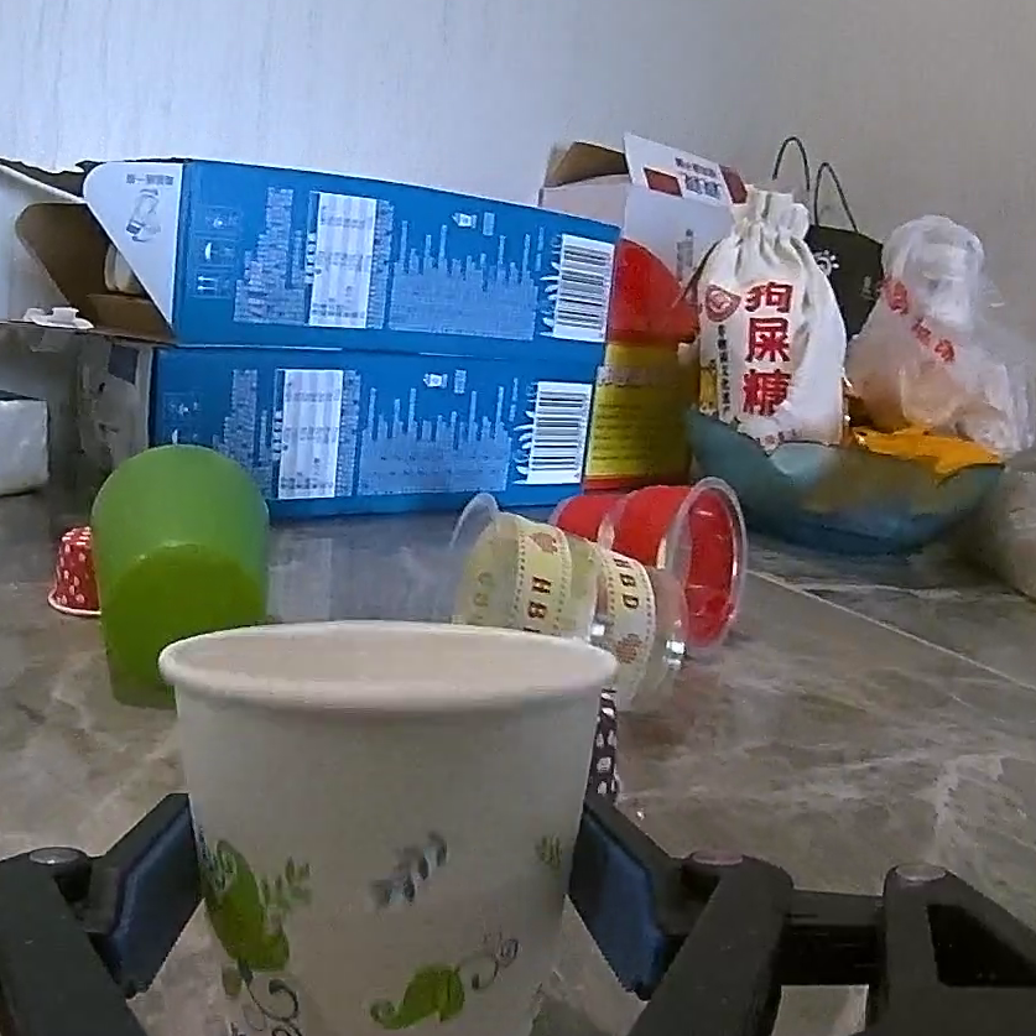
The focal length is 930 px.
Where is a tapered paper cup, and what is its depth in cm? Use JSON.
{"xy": [384, 838], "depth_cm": 10.8}
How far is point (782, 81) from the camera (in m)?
0.988
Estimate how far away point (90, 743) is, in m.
0.275
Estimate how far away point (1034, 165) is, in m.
0.725
